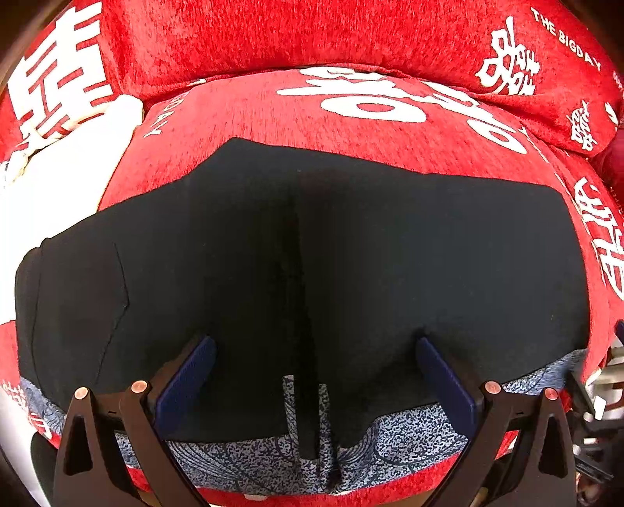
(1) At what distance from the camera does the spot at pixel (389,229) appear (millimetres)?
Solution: 125 millimeters
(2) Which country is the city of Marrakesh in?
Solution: Marrakesh is in Morocco.
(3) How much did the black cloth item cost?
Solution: I can't tell its price from the photo.
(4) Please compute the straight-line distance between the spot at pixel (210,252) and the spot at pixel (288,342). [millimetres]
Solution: 63 millimeters
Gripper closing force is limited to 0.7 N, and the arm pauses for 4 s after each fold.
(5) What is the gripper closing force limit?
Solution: 0.7 N
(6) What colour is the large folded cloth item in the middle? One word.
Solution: Black
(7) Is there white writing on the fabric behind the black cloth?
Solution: Yes, there is.
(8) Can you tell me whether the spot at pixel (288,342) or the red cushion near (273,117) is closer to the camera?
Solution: The spot at pixel (288,342)
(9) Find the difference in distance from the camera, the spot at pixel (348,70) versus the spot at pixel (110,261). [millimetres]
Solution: 163 millimeters
